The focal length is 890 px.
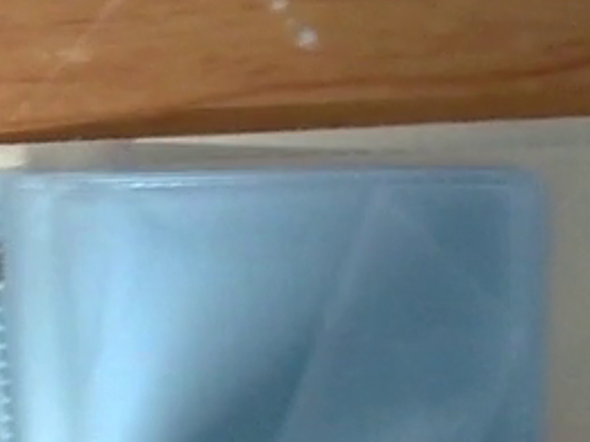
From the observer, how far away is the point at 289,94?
10.4 centimetres

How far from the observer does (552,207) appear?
9.1cm

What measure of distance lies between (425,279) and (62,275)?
4.4 centimetres

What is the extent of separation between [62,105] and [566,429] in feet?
0.232

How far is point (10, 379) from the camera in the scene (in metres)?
0.112

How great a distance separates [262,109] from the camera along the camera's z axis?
105mm

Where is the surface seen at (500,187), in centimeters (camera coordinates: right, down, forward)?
(2.0, -0.3, 9.1)

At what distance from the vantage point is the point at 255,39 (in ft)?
0.344

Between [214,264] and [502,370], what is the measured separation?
0.033 meters

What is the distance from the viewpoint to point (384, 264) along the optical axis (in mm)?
94

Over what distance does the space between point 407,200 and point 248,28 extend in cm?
2.9

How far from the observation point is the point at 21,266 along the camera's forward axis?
110mm

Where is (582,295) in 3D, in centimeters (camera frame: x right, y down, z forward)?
(2.9, 0.8, 9.1)

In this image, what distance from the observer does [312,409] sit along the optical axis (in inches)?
3.85

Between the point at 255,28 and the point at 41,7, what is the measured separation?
0.028m

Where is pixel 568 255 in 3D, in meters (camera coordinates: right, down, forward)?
(0.027, 0.004, 0.091)

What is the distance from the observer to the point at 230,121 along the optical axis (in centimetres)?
10.7

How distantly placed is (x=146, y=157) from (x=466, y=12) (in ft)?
0.130
